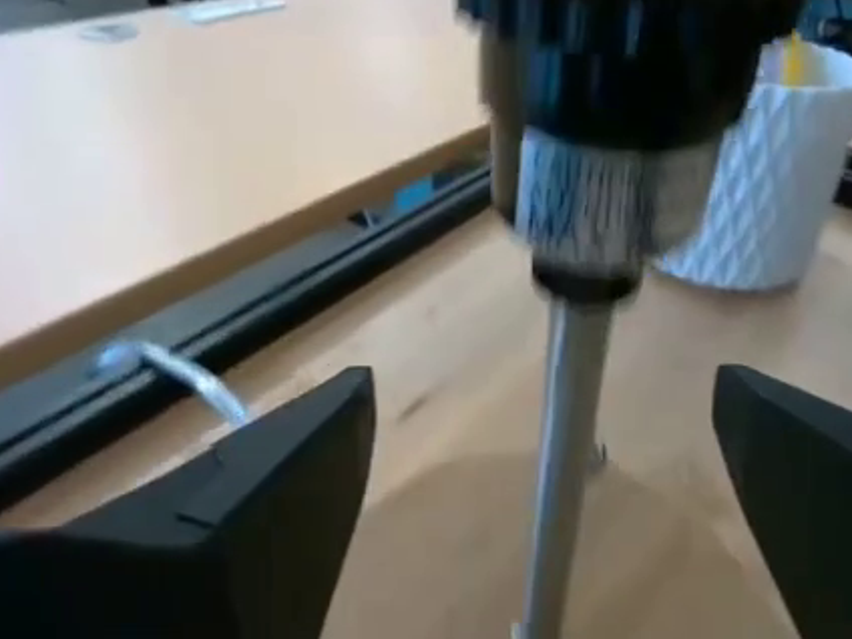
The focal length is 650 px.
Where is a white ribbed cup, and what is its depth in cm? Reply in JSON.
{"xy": [752, 248], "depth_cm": 35.3}
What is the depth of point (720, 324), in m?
0.355
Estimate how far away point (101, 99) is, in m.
0.679
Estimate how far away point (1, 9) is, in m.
3.429
